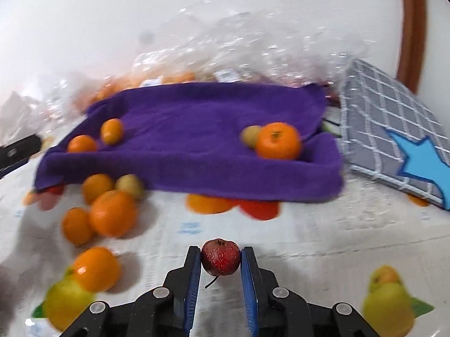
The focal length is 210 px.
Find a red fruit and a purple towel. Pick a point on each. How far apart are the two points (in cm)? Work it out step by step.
Red fruit: pixel (221, 257), depth ≈ 10.8 cm
Purple towel: pixel (181, 143), depth ≈ 23.9 cm
Offset across the image ≈ 10.7 cm
Depth offset = 23.9 - 10.8 = 13.1 cm
Distance = √(offset across the image² + depth offset²) = √(10.7² + 13.1²) = 16.9 cm
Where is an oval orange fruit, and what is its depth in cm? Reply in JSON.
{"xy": [113, 214], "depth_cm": 14.6}
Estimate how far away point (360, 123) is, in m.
0.230
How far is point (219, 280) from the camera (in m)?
0.134
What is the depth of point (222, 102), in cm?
30.8
